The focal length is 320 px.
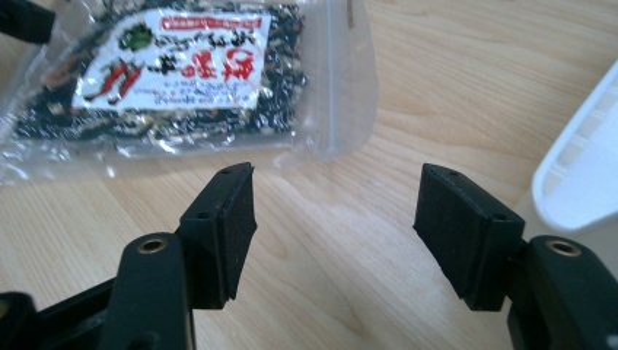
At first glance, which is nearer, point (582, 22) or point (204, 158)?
point (204, 158)

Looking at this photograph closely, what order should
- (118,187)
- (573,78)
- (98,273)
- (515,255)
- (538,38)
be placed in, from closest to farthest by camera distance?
(515,255), (98,273), (118,187), (573,78), (538,38)

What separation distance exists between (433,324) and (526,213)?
0.078 meters

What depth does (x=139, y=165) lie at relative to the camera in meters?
0.194

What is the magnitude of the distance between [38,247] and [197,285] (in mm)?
150

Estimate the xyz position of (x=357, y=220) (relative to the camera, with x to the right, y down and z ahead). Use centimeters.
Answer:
(2.6, 2.4, 16.4)

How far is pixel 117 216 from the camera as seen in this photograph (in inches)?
6.87

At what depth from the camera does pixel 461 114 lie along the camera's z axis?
20.0 centimetres

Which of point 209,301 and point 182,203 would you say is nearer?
point 209,301

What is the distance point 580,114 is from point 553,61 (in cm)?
7.3

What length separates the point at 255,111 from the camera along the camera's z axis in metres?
0.193

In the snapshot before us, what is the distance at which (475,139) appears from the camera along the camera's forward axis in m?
0.189

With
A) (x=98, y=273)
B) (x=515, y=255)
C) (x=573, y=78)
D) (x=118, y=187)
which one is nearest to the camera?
(x=515, y=255)

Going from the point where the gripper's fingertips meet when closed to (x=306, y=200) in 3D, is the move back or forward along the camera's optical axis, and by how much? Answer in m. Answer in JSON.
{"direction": "forward", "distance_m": 0.060}

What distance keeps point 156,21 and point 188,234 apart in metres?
0.230

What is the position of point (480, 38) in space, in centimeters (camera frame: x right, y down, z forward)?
(13.1, -10.4, 24.1)

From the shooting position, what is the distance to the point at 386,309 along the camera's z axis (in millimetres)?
139

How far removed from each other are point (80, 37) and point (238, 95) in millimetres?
152

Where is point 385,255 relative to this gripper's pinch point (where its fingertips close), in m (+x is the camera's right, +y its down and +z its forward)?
(0.028, 0.033, 0.041)

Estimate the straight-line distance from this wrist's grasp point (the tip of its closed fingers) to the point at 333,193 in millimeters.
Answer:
62

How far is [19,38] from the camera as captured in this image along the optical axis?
7.32 inches

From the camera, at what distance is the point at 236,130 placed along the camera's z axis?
0.188 metres

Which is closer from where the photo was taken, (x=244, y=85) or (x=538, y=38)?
(x=244, y=85)

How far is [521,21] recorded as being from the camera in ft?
0.819

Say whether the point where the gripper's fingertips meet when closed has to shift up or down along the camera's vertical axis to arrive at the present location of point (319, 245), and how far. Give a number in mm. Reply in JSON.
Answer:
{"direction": "down", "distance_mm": 29}

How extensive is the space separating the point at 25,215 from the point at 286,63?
18.2 cm

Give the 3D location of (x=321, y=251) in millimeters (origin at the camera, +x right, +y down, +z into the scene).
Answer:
(6, 38, 156)
